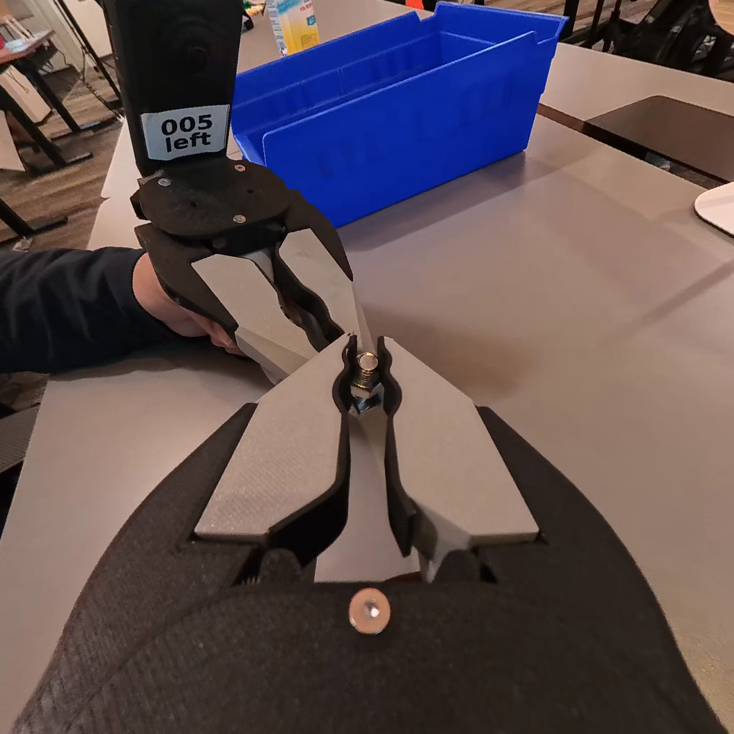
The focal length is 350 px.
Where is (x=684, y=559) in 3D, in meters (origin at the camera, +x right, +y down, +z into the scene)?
(0.141, 0.085, 0.152)

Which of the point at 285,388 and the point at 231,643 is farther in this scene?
the point at 285,388

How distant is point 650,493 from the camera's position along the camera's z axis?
17.0cm

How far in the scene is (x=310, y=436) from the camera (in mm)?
85

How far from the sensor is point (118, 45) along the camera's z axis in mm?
128

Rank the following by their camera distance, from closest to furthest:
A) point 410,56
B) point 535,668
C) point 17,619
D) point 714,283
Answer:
1. point 535,668
2. point 17,619
3. point 714,283
4. point 410,56

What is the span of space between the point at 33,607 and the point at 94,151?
450.4 cm

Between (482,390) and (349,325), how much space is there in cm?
10.5

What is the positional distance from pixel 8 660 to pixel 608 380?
1.188 feet

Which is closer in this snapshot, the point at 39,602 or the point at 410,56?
the point at 39,602

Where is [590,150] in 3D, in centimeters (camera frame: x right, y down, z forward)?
(23.2, -22.4, 36.4)

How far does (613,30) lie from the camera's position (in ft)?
7.11

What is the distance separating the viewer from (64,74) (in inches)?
174.26

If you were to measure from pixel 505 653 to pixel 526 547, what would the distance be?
2.1 cm

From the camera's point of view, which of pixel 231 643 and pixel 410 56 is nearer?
pixel 231 643

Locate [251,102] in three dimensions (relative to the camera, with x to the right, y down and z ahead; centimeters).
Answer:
(-13.6, -31.2, 41.7)

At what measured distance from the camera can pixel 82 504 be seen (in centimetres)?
22.5

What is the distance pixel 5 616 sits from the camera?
7.55 inches

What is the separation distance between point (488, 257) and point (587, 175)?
14.9 cm

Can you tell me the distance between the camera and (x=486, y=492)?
71mm

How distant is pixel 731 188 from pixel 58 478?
1.830ft

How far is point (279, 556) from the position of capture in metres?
0.06

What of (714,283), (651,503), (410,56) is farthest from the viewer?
(410,56)
